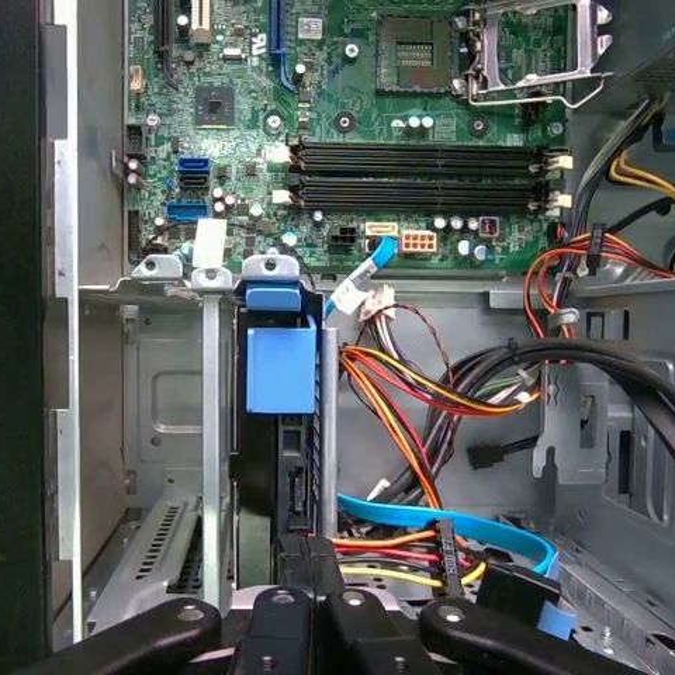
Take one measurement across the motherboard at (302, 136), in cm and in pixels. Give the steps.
Physical span: about 24.7 cm
Endpoints: (125, 136), (566, 136)
Apparent span = 566 - 125 = 441 px
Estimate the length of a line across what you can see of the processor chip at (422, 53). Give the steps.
Physical span: about 4.2 cm
Endpoints: (377, 53), (452, 53)
Apparent span = 452 - 377 = 75 px
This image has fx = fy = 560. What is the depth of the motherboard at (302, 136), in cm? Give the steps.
Depth = focal length * physical span / apparent span = 560 * 24.7 / 441 = 31.4 cm
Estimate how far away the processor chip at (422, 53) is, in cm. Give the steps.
Depth = focal length * physical span / apparent span = 560 * 4.2 / 75 = 31.4 cm
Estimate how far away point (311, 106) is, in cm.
31.0
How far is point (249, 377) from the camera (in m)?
0.17
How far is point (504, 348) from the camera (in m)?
0.28
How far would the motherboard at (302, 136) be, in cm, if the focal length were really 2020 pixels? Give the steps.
Depth = focal length * physical span / apparent span = 2020 * 24.7 / 441 = 113.1 cm
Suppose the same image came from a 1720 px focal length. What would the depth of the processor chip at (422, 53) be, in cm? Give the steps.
Depth = focal length * physical span / apparent span = 1720 * 4.2 / 75 = 96.3 cm
